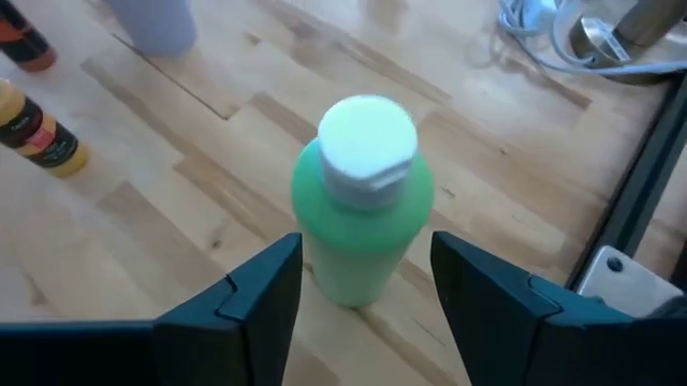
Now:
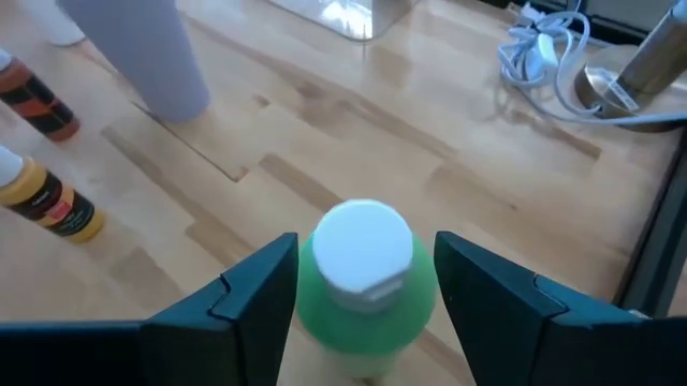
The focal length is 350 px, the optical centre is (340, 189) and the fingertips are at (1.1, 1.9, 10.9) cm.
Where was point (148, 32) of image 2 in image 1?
out of view
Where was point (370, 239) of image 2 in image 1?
[374, 132]
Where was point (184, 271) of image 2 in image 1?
[173, 206]
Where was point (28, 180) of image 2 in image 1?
[6, 104]
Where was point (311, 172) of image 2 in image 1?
[303, 112]
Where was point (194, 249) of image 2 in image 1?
[183, 184]
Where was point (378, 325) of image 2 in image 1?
[376, 224]
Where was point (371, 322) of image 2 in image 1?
[370, 220]
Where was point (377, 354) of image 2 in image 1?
[373, 255]
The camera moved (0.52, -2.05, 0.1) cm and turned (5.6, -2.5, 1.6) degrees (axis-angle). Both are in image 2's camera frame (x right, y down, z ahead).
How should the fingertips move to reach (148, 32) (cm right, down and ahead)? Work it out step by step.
Match in image 1: out of view, so can't triangulate
Depth by eye ≈ 26.2 cm
Right of the camera ≈ -14.6 cm
Down from the camera ≈ -12.0 cm
Offset = (right, down, depth) - fingertips = (-14.6, -12.0, 26.2) - (1.1, 1.9, 10.9) = (-15.7, -13.9, 15.3) cm
Between the fingers? no
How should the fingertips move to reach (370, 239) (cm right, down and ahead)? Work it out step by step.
Match in image 1: (374, 132)
Lens distortion: small
Corrected for the turn = (374, 132) rotated by (-5.6, 2.5, -1.6) degrees = (388, 165)
Disparity in y = 165 - 239 = -74 px
Pixels from centre = 165 - 189 = -24 px
Depth = (focal length · move down - pixels from centre · move ahead) / disparity = (350 · (-2.05) - (-24) · 0.1) / (-74) = (-717.5 - (-2.4)) / (-74) = -715.1 / (-74) = 9.7 cm
Right of the camera = (x - centre x) · depth / focal length = (370 - 340) · 9.7 / 350 = 0.8 cm
Down from the camera = (y - centre y) · depth / focal length = (239 - 189) · 9.7 / 350 = 1.4 cm
Offset = (right, down, depth) - fingertips = (0.8, 1.4, 9.7) - (1.1, 1.9, 10.9) = (-0.3, -0.5, -1.2) cm
Between the fingers? yes
